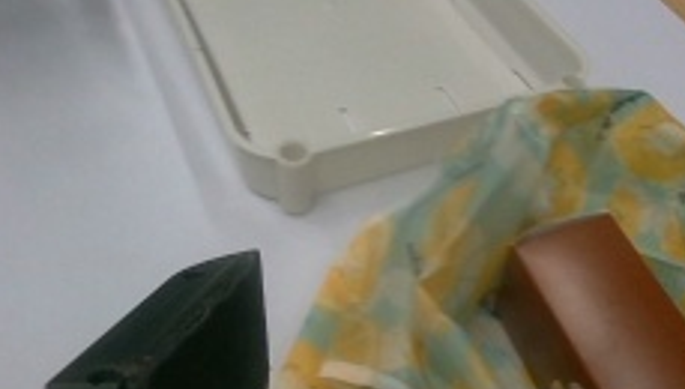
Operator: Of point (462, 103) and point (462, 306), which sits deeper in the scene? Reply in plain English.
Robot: Looks like point (462, 103).
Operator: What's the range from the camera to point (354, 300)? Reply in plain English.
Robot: Depth: 285 mm.
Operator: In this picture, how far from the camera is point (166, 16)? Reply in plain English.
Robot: Point (166, 16) sits about 437 mm away.
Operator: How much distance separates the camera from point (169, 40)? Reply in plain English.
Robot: Point (169, 40) sits about 421 mm away.
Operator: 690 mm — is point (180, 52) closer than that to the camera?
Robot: yes
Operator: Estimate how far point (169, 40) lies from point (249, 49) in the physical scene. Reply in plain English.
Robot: Approximately 47 mm.
